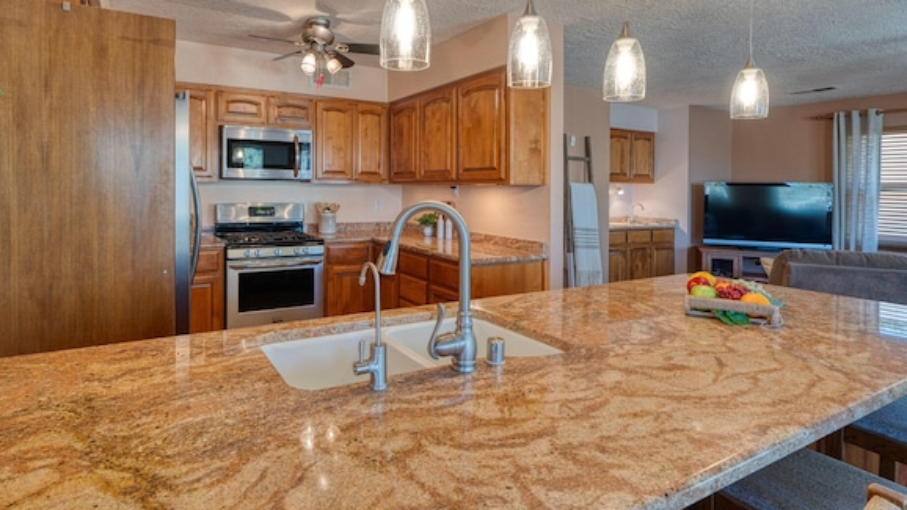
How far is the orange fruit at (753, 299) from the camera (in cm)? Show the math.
Edge pixels: (740, 299), (771, 303)
Physical span ≈ 10.1 cm
Apparent span = √((771 - 740)² + (303 - 299)²) = 31 px
Focal length ≈ 490 px
Distance = focal length · physical span / apparent span = 490 · 10.1 / 31 = 159.6 cm
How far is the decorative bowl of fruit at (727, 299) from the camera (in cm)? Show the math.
Edge pixels: (685, 290), (780, 311)
Physical span ≈ 31.3 cm
Apparent span = √((780 - 685)² + (311 - 290)²) = 97 px
Distance = focal length · physical span / apparent span = 490 · 31.3 / 97 = 158.1 cm
